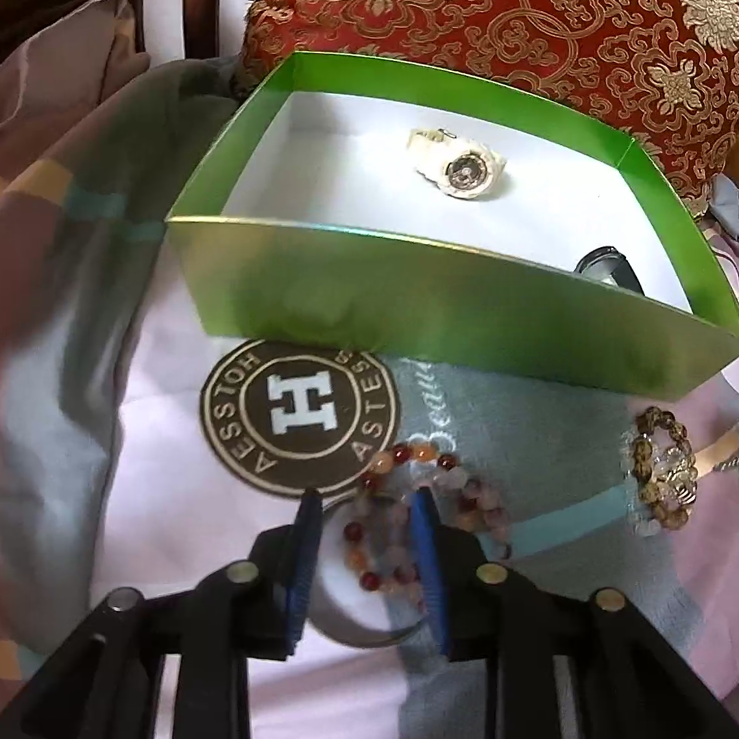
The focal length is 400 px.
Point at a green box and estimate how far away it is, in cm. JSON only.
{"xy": [261, 278], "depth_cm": 13.6}
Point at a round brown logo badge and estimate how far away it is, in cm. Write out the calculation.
Position in the image: (294, 419)
Endpoints: (201, 409), (395, 432)
Span in the image = √((395 - 201)² + (432 - 409)²) = 195 px
Physical span ≈ 8.0 cm
Depth = focal length × physical span / span in the image = 400 × 8.0 / 195 = 16.4 cm
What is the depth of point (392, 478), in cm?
15.3
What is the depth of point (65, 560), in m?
0.109
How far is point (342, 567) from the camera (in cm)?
13.3
